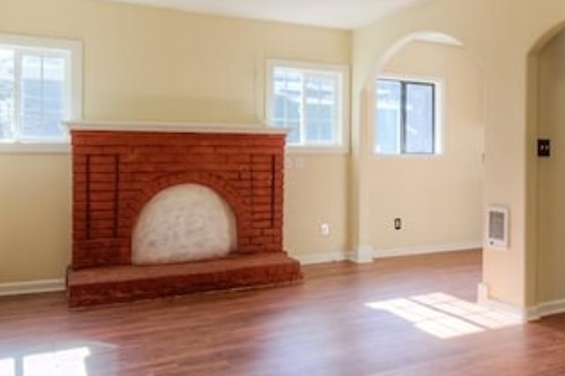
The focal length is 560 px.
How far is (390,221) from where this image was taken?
6.33 m

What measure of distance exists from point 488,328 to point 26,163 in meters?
3.95

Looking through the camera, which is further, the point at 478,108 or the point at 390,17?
the point at 478,108

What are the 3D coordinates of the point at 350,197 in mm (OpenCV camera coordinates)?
(776, 106, 6161)

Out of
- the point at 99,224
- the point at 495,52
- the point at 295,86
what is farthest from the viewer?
the point at 295,86

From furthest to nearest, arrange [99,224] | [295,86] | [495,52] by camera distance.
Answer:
[295,86] → [99,224] → [495,52]

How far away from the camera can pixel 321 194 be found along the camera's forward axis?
6.07m

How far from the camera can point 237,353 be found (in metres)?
3.39

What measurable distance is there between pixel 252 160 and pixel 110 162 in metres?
1.23

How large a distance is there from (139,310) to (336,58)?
326cm

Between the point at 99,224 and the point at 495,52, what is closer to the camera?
the point at 495,52

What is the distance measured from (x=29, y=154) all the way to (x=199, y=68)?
1.64 m

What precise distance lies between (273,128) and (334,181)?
1071 millimetres

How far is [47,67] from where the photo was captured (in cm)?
517

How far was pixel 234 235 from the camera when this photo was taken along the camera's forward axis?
5.50 meters

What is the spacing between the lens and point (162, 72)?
214 inches

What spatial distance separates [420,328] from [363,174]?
2.53 m

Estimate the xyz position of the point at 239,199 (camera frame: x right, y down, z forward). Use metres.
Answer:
(-0.37, 0.10, 5.42)

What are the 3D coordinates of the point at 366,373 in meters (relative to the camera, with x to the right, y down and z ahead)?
(0.46, 0.99, 2.99)

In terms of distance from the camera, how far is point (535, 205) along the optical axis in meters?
3.76

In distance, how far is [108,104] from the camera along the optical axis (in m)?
5.28

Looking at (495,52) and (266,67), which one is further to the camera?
(266,67)

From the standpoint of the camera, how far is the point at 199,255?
540 cm
